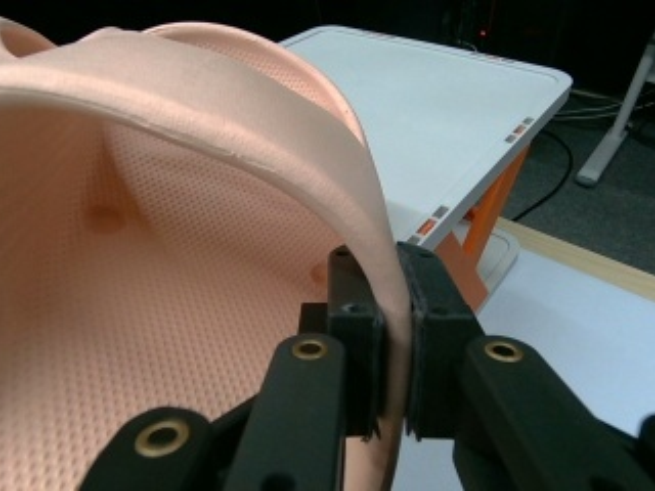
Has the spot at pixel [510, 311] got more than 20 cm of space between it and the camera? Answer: yes
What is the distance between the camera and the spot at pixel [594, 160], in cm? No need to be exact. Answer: 163 cm, roughly.
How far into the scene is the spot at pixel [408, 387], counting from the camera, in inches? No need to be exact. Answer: The spot at pixel [408, 387] sits about 3 in away.
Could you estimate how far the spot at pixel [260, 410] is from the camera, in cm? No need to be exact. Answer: Close to 6 cm.
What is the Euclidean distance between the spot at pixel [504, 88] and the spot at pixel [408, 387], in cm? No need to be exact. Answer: roughly 28 cm
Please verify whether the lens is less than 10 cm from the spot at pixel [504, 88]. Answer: no
